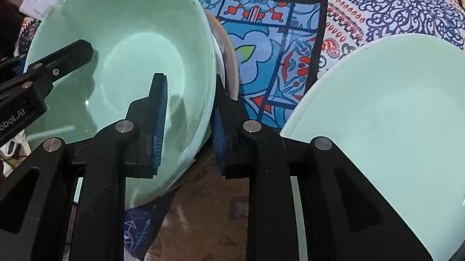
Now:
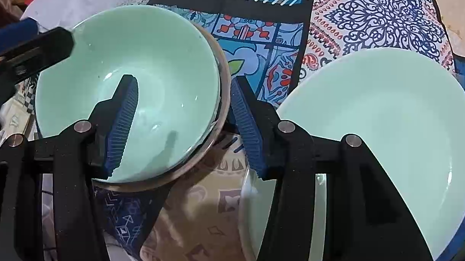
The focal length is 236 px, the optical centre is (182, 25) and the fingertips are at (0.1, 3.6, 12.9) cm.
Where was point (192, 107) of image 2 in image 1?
[200, 99]
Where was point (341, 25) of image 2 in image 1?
[363, 6]
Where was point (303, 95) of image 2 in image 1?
[325, 89]
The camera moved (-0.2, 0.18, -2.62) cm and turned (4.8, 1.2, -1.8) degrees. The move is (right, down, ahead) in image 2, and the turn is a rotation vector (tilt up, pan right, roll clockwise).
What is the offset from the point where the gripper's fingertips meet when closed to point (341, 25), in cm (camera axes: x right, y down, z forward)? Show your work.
Match in image 1: (363, 6)
Lens distortion: too large to triangulate
Depth by eye ≈ 18.1 cm
Right of the camera ≈ 14.7 cm
Down from the camera ≈ 0.0 cm
From the fingertips = (right, down, depth) - fingertips = (14.7, 0.0, 18.1) - (0.1, 3.6, 12.9) = (14.6, -3.6, 5.2) cm
Between the fingers? no
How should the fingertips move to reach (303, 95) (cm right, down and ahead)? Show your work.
Match in image 1: (325, 89)
Lens distortion: significant, but it mostly cancels in the depth
Corrected for the turn = (325, 89) rotated by (-4.8, -1.2, 1.8) degrees = (320, 114)
Shift in y = 114 - 95 = 19 px
Pixels from centre = 114 - 25 = 89 px
Depth = (focal length × move down - pixels from centre × move ahead) / shift = (236 × 0.18 - 89 × (-2.62)) / 19 = (42.48 - (-233.18)) / 19 = 275.66 / 19 = 14.5 cm
Right of the camera ≈ 8.5 cm
Down from the camera ≈ 5.0 cm
From the fingertips = (right, down, depth) - fingertips = (8.5, 5.0, 14.5) - (0.1, 3.6, 12.9) = (8.4, 1.4, 1.6) cm
Between the fingers? no
